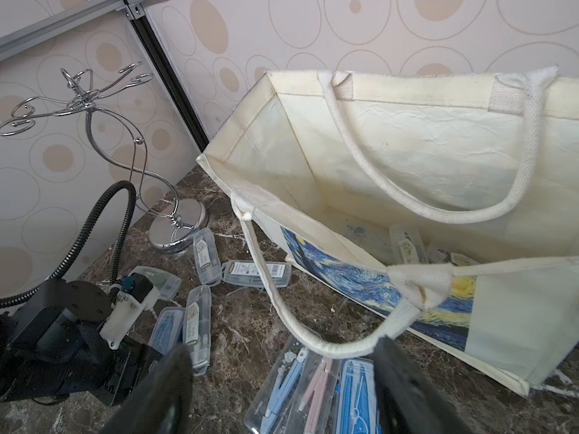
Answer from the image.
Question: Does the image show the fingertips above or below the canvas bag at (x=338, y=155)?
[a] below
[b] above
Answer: [a]

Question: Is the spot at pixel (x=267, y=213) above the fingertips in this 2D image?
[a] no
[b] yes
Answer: [b]

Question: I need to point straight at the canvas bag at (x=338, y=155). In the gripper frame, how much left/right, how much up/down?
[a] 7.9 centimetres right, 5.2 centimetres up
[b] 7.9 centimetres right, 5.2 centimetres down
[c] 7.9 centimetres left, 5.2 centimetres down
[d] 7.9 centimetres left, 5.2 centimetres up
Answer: [b]

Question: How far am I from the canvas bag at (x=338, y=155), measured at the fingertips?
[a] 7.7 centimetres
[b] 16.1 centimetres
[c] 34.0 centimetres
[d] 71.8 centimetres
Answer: [c]

